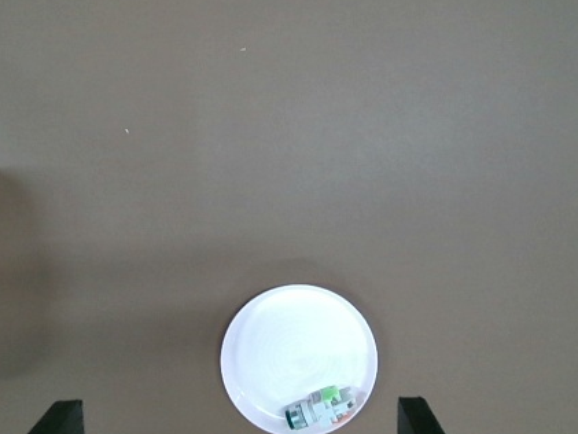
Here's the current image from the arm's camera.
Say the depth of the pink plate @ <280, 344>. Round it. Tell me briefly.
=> About 63 cm.
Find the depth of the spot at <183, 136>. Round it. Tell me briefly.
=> I'd estimate 62 cm.
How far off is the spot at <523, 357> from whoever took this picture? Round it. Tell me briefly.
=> Roughly 64 cm.
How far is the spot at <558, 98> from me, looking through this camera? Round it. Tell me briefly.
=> Looks like 62 cm.
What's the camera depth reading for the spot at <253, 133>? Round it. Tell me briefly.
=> The depth is 62 cm.
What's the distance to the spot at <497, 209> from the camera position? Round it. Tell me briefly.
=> Maybe 63 cm.
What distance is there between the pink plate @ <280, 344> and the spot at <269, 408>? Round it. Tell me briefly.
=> Around 8 cm, point to point.
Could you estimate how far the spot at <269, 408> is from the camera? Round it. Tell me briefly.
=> Somewhere near 64 cm.
